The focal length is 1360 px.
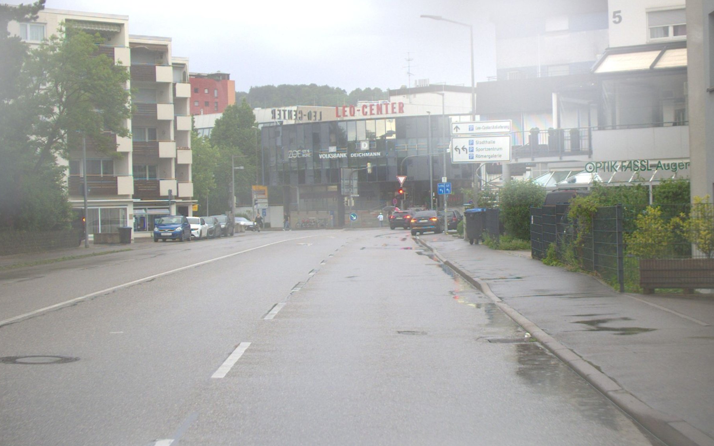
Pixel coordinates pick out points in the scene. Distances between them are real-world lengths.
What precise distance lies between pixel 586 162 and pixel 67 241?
23.3 meters

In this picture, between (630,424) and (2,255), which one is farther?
(2,255)

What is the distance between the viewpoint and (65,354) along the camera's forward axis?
13396mm

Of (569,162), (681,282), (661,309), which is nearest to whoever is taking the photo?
(661,309)

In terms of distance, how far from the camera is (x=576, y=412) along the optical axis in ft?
32.4

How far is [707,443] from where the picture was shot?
7.78 metres

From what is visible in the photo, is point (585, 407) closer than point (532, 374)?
Yes

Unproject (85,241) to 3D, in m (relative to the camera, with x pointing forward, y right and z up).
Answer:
(58.79, -11.80, -0.80)

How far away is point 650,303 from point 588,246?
22.2ft

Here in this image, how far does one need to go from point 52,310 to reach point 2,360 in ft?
18.4

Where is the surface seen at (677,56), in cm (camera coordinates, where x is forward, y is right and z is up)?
(5297, 1250, 648)

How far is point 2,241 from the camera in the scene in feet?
154

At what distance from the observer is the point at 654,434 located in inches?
349

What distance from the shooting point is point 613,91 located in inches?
2106

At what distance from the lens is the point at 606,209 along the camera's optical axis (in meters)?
23.8

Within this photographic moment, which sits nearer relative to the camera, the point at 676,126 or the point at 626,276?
the point at 626,276

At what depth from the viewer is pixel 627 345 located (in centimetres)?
1356

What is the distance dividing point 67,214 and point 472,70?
59.9 ft

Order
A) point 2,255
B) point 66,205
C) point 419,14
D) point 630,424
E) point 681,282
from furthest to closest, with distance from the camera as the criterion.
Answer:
point 66,205, point 419,14, point 2,255, point 681,282, point 630,424

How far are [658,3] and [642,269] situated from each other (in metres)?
33.5

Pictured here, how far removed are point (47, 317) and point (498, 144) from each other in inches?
1338

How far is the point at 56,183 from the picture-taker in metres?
54.5

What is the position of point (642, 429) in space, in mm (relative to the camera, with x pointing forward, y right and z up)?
(9176, 1928, -1389)
